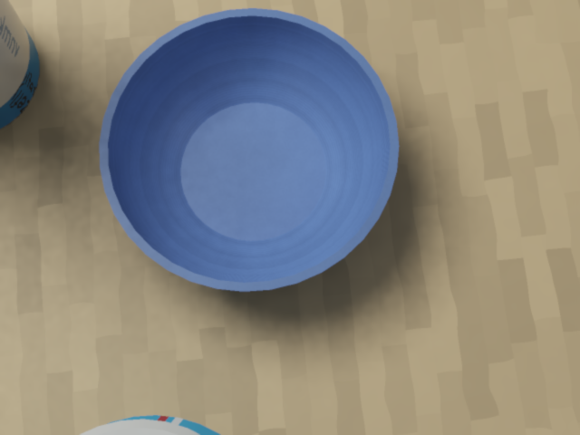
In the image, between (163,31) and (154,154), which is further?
(163,31)

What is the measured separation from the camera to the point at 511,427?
36.1cm

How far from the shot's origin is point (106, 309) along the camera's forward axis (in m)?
0.376

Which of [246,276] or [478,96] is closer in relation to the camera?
[246,276]

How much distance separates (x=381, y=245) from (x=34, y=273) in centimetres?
12.7

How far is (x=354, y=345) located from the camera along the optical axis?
0.370m

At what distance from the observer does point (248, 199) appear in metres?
0.381

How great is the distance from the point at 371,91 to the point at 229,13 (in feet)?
0.189

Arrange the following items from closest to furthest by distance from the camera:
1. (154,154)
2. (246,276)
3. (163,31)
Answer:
(246,276), (154,154), (163,31)

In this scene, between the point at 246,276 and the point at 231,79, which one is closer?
the point at 246,276

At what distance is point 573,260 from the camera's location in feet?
1.235

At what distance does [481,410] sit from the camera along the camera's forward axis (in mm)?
363

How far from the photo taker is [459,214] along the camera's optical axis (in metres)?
0.382

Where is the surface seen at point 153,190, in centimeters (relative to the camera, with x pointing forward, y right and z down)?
(37.5, -4.9, -1.0)

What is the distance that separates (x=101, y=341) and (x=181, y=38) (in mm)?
112

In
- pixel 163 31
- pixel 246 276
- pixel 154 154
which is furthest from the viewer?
pixel 163 31

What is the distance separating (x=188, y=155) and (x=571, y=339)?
15.3 centimetres

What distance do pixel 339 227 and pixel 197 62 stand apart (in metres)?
0.081

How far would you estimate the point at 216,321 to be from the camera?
1.225 feet

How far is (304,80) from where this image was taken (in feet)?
1.263

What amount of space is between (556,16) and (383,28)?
0.067 m

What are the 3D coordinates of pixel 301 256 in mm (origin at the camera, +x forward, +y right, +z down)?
(364, 4, 14)

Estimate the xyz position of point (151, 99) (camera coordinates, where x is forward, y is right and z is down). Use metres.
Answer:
(0.377, -0.050, -0.043)
